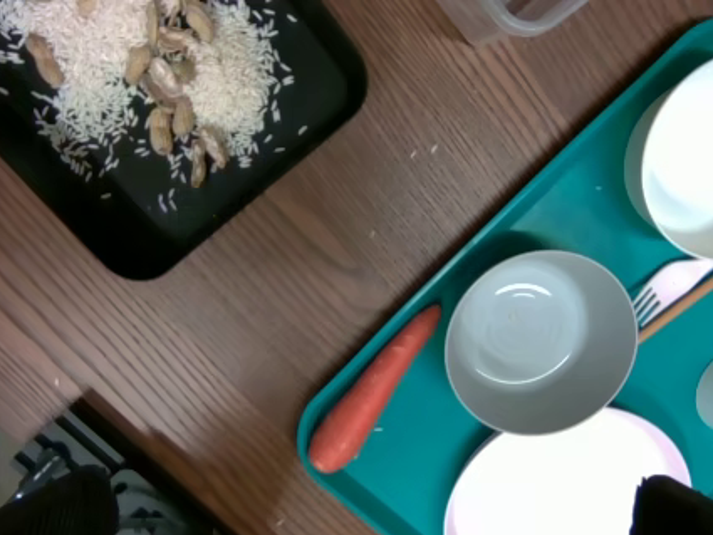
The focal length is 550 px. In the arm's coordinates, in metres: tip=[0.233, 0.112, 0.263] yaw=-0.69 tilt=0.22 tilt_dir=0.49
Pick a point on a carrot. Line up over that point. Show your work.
Carrot: at (338, 438)
Going straight down, the gripper lands at: (339, 251)
Error right in the picture ≈ -0.003 m
Error up in the picture ≈ -0.119 m
Picture right, in the arm's axes = (cos(yaw), sin(yaw)) = (cos(-0.69), sin(-0.69)) = (0.771, -0.637)
Picture up, in the arm's axes = (-sin(yaw), cos(yaw)) = (0.637, 0.771)
Move = error right × picture right + error up × picture up = -0.003 × (0.771, -0.637) + (-0.119) × (0.637, 0.771) = (-0.078, -0.090) m
Target = tip + move = (0.233, 0.112) + (-0.078, -0.090) = (0.155, 0.022) m
Distance to move = √((-0.078)² + (-0.090)²) = 0.119 m
Lined up before the move (within 0.02 m)? 0.119 ≥ 0.02, so no
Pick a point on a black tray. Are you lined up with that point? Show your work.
Black tray: at (141, 237)
Going straight down, the gripper lands at: (339, 251)
Error right in the picture ≈ -0.125 m
Error up in the picture ≈ 0.011 m
Picture right, in the arm's axes = (cos(yaw), sin(yaw)) = (cos(-0.69), sin(-0.69)) = (0.771, -0.637)
Picture up, in the arm's axes = (-sin(yaw), cos(yaw)) = (0.637, 0.771)
Move = error right × picture right + error up × picture up = -0.125 × (0.771, -0.637) + 0.011 × (0.637, 0.771) = (-0.089, 0.088) m
Target = tip + move = (0.233, 0.112) + (-0.089, 0.088) = (0.144, 0.200) m
Distance to move = √((-0.089)² + 0.088²) = 0.125 m
Lined up (within 0.02 m)? 0.125 ≥ 0.02, so no
